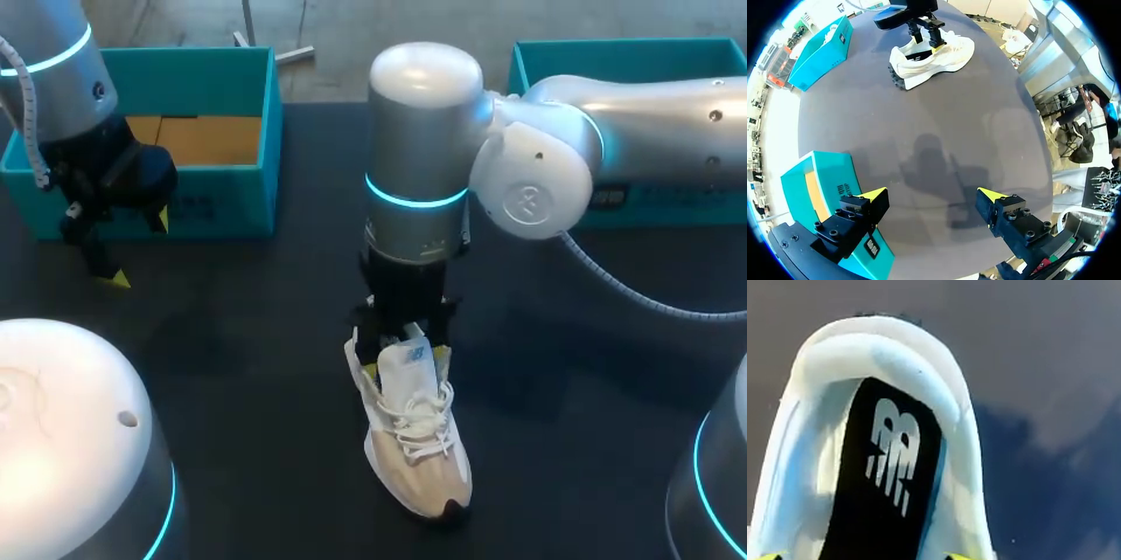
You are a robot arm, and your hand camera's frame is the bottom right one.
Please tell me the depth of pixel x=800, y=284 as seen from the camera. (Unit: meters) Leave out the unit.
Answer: 0.170
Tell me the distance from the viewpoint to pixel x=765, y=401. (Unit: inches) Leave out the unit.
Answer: 6.5
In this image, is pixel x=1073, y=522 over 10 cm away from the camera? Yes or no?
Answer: yes
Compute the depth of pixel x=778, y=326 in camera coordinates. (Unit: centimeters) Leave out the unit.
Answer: 16.7
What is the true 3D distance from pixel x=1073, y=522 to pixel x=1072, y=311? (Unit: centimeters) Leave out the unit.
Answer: 18.1
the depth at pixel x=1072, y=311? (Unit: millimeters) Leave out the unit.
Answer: 205
